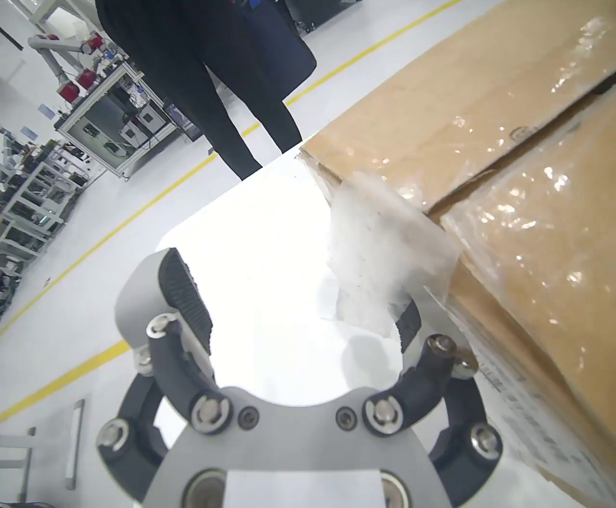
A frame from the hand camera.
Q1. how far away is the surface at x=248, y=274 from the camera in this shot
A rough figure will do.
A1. Approximately 14 inches

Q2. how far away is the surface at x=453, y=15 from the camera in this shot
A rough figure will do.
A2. Approximately 59 inches

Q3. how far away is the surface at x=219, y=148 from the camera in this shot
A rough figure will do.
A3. Approximately 40 inches

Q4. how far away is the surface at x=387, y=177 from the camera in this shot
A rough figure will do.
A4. Approximately 4 inches

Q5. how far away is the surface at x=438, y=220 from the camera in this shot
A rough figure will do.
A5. Approximately 3 inches

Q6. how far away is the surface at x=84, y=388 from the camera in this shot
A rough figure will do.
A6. Approximately 52 inches

